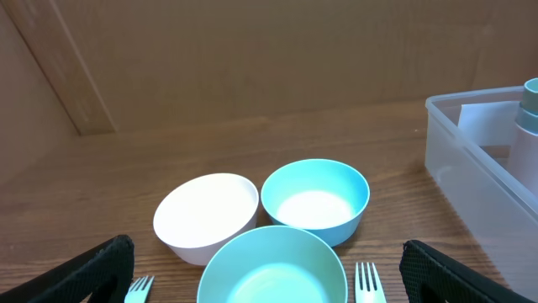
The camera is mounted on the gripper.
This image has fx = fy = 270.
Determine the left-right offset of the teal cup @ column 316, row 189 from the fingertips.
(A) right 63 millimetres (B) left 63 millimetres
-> A
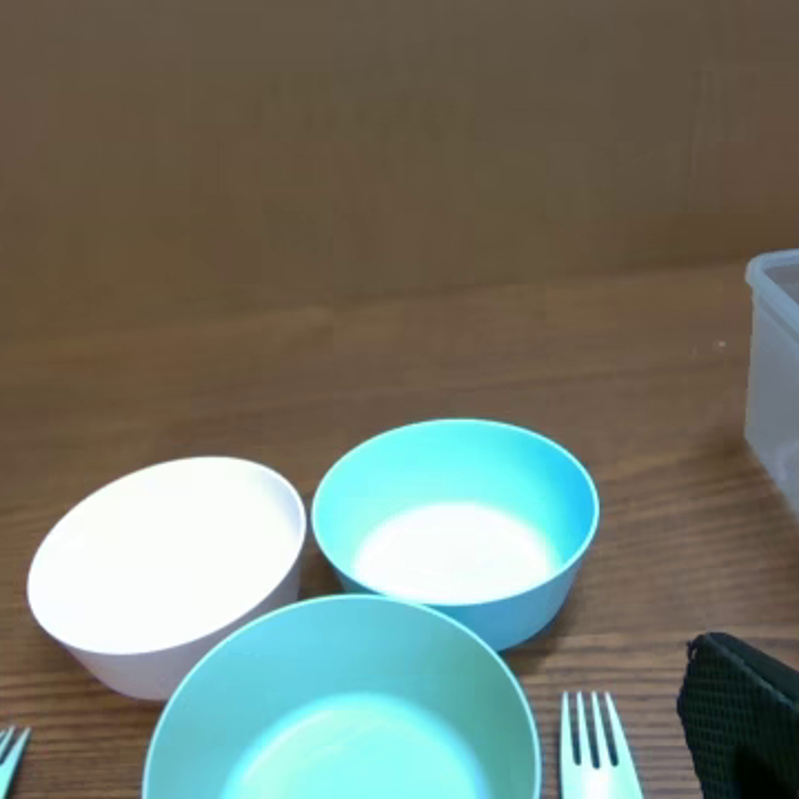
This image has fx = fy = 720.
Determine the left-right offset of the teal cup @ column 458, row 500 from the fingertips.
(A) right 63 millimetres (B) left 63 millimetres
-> A
